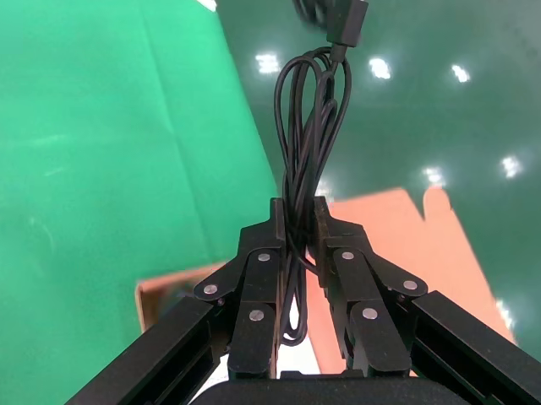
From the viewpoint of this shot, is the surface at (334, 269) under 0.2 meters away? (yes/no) yes
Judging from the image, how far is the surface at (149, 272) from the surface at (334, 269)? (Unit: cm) ~30.8 centimeters
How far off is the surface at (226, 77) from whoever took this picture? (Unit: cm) Its depth is about 54.6 centimeters.
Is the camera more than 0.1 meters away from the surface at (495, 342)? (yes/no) no
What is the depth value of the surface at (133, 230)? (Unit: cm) Roughly 39.3 centimeters from the viewpoint.
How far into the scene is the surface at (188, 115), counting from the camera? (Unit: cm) 49.0 centimeters.
